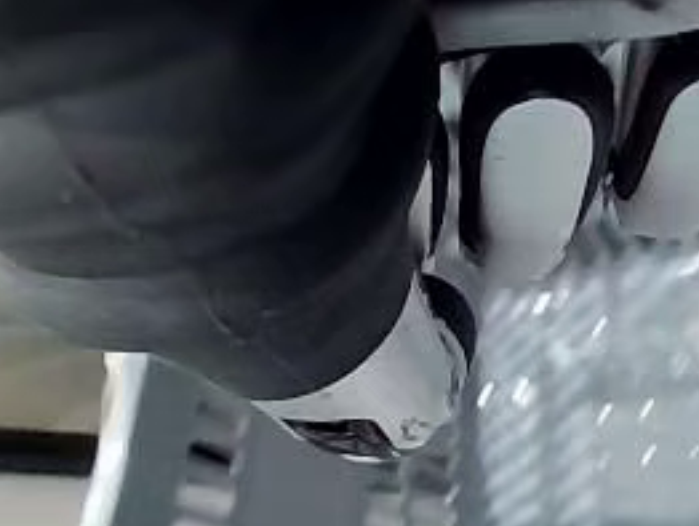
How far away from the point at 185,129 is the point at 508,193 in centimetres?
4.4

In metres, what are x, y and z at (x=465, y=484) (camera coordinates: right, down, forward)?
(0.050, 0.096, 0.337)

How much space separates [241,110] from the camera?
0.063m

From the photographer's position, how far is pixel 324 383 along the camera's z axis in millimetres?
89

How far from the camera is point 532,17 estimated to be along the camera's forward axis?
0.077m

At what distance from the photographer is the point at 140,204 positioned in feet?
0.222

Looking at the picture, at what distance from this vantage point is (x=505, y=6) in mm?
76

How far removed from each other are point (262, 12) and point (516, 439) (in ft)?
0.992

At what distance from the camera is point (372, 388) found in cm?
9.8

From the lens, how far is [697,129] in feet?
0.294

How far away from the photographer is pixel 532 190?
9.4 cm

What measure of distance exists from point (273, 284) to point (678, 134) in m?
0.049

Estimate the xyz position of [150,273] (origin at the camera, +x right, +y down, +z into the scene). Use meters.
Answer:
(-0.018, 0.001, 0.075)

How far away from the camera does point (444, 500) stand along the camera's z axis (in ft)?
1.083

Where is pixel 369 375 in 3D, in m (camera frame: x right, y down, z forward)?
(0.002, 0.014, 0.096)

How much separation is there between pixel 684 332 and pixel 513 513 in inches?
4.06
